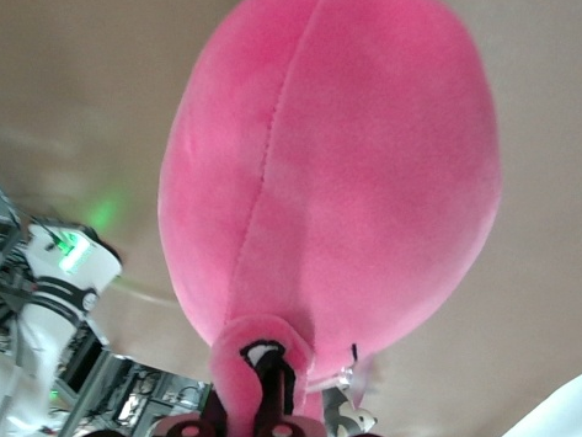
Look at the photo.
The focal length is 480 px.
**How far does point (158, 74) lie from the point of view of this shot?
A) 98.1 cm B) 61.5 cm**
B

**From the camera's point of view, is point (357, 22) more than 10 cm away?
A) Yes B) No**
A

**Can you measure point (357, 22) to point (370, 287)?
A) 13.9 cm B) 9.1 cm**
B

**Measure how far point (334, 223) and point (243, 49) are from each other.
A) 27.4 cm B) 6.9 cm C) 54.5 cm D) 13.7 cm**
B

